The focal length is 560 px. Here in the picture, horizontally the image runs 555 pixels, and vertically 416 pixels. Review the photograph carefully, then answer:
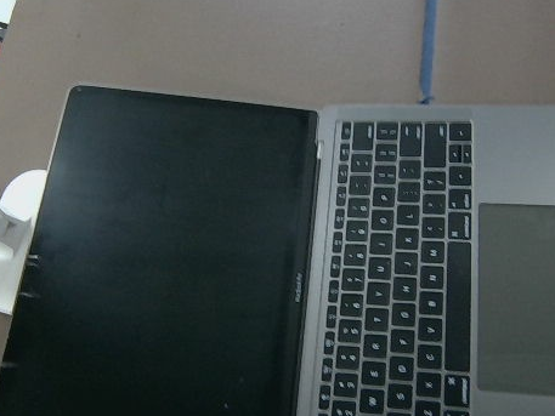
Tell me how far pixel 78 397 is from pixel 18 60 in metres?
0.333

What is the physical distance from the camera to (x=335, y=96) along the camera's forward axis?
478 mm

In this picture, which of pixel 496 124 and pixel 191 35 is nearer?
pixel 496 124

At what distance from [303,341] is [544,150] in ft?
0.757

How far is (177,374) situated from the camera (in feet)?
1.320

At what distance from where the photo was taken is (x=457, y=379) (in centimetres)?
37.3

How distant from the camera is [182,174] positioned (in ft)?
1.511

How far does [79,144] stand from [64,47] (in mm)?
132

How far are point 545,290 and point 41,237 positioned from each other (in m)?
0.375

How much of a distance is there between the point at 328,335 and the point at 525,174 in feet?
0.622

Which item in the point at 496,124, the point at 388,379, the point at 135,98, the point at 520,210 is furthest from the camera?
the point at 135,98

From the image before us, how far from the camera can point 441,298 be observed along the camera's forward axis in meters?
0.394

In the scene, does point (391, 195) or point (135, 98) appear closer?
point (391, 195)

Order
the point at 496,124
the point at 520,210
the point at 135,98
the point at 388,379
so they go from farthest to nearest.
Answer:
the point at 135,98
the point at 496,124
the point at 520,210
the point at 388,379

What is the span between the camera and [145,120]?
0.478m

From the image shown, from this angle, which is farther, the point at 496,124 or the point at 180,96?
the point at 180,96

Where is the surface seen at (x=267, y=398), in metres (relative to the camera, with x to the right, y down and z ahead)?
(-0.007, 0.134, 0.390)

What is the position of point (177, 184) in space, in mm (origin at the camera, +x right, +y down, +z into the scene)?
(-80, -18, 457)

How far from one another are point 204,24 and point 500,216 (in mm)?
313

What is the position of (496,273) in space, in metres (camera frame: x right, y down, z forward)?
(0.155, 0.047, 0.395)

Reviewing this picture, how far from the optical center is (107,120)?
47.9 cm

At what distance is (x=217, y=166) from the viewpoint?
1.514ft

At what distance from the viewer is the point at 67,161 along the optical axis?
467 mm
